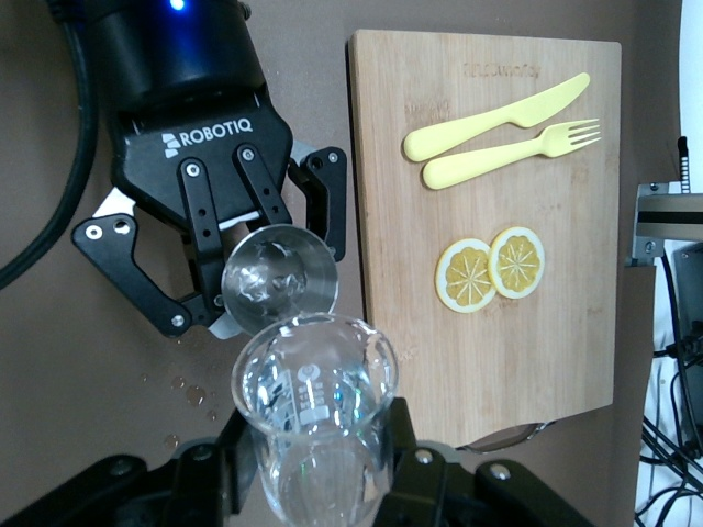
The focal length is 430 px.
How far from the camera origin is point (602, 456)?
433 millimetres

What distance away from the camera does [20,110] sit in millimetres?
252

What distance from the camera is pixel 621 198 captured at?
1.271ft

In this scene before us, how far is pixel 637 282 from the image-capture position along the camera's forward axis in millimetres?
417

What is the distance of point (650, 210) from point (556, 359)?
0.160m

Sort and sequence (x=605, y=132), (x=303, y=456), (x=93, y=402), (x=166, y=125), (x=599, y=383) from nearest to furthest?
(x=303, y=456)
(x=166, y=125)
(x=93, y=402)
(x=605, y=132)
(x=599, y=383)

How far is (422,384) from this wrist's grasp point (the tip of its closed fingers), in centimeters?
19.0

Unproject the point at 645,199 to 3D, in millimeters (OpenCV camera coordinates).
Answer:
(266, -60, 385)

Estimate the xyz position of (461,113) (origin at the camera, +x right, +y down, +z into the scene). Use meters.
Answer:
(0.080, -0.113, 0.316)

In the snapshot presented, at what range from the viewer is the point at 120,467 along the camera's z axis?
107 millimetres

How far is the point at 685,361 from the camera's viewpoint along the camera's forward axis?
1.418 ft

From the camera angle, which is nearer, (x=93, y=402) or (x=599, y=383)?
(x=93, y=402)

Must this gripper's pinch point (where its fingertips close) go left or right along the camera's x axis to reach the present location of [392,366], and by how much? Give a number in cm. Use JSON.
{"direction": "right", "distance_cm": 2.4}

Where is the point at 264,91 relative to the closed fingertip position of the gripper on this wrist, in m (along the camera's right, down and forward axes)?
(-0.028, -0.134, 0.017)

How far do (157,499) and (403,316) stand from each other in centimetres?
23.9

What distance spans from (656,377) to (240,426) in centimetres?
47.1

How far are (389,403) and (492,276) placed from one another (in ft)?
0.726

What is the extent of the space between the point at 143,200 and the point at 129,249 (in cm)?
2.0

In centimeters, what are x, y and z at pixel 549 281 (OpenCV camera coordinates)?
(16.7, 1.4, 36.3)

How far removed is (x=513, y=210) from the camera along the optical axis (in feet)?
1.122

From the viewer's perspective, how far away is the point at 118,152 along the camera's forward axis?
161mm

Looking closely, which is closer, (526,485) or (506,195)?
(526,485)

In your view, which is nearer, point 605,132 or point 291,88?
point 291,88

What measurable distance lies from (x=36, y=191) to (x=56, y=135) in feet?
0.120

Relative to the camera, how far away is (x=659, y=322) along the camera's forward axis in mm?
432

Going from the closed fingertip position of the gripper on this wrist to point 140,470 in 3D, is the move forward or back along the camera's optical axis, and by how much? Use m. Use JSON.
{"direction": "back", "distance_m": 0.056}

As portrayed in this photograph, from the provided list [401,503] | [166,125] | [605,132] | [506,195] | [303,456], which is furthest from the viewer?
[605,132]
